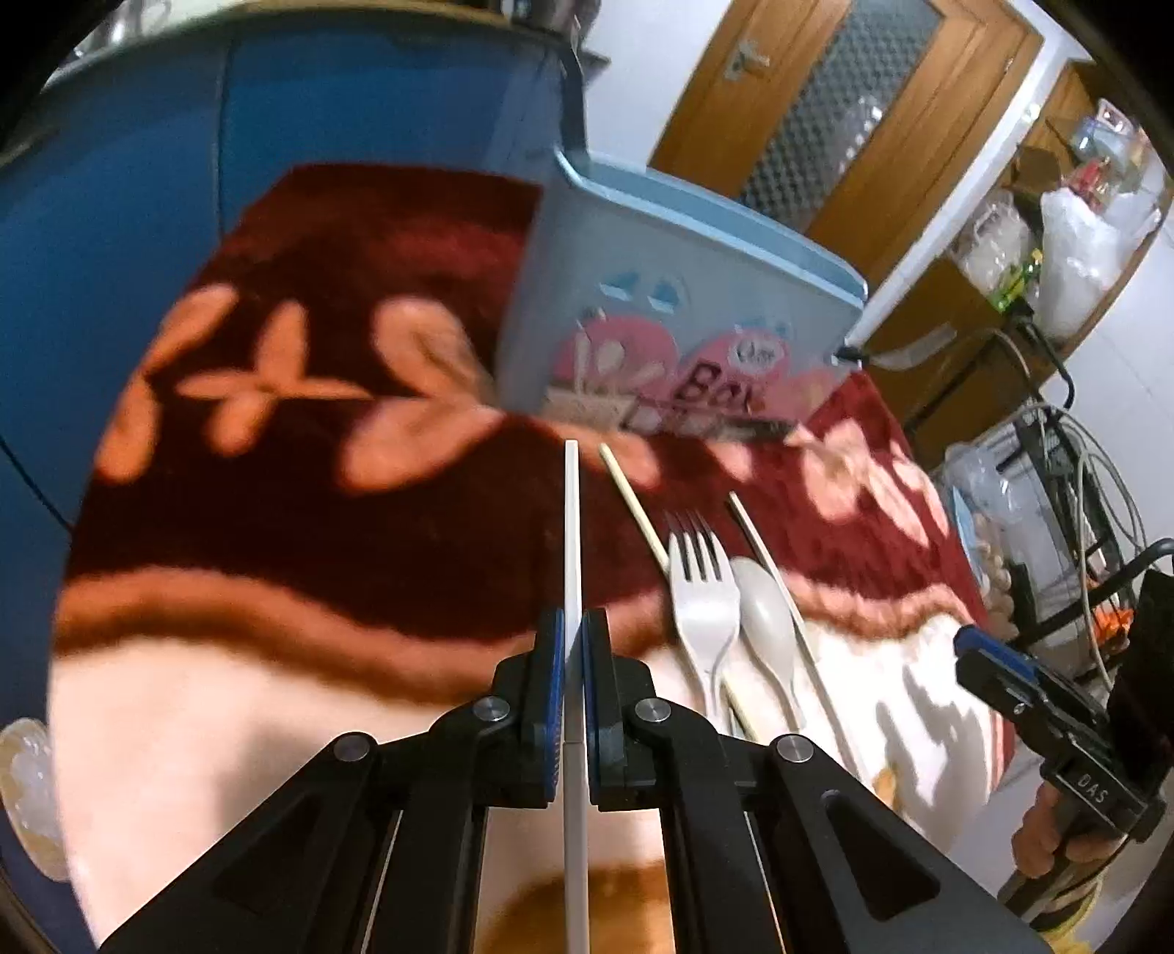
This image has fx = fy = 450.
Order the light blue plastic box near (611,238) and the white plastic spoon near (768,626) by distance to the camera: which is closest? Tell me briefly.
The light blue plastic box.
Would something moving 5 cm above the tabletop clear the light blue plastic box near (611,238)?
Nope
